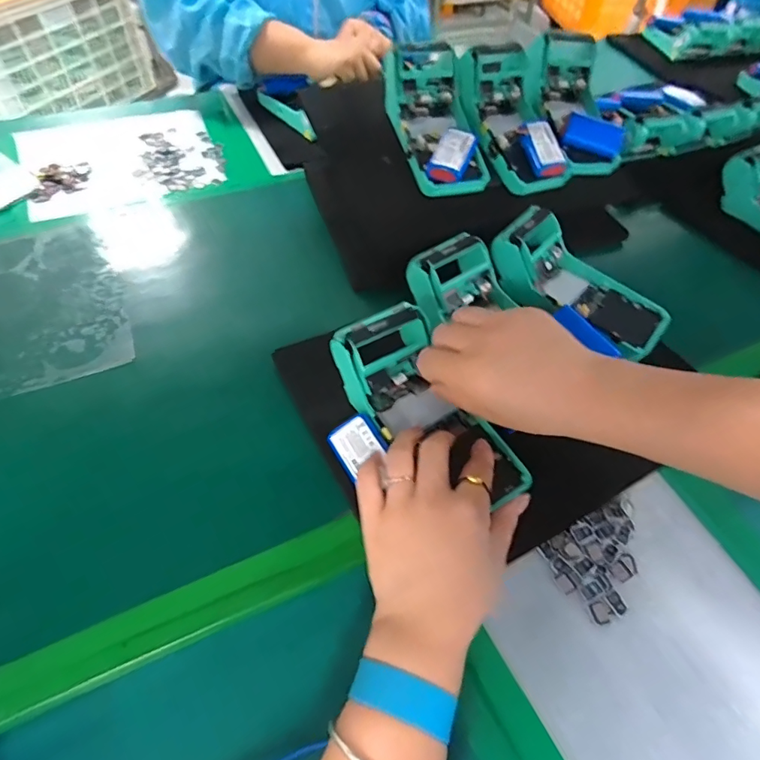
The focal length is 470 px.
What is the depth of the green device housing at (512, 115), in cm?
53.2
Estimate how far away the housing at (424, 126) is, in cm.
51.2
